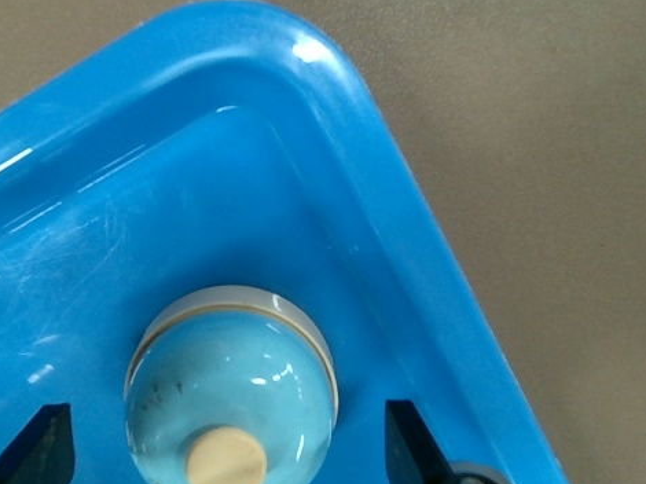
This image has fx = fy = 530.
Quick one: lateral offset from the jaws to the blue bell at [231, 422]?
0.1 inches to the right
